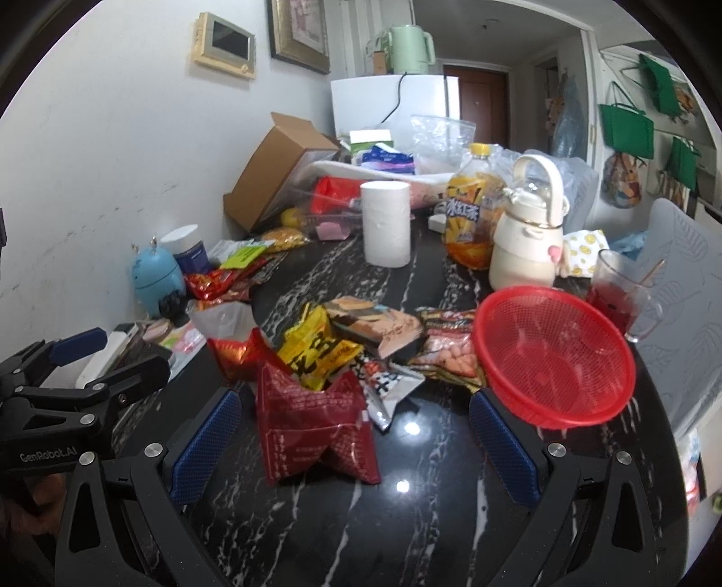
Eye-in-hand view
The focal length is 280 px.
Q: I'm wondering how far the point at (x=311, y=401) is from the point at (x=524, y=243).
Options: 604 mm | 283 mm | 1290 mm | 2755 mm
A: 283 mm
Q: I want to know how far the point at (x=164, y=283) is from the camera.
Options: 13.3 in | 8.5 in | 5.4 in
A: 13.3 in
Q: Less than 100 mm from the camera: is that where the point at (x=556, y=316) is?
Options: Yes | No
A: No
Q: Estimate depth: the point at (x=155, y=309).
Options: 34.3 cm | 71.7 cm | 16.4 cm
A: 34.3 cm
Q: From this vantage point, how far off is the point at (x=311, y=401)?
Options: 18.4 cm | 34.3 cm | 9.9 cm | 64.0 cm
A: 18.4 cm
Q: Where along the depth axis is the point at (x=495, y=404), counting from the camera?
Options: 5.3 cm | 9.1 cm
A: 9.1 cm
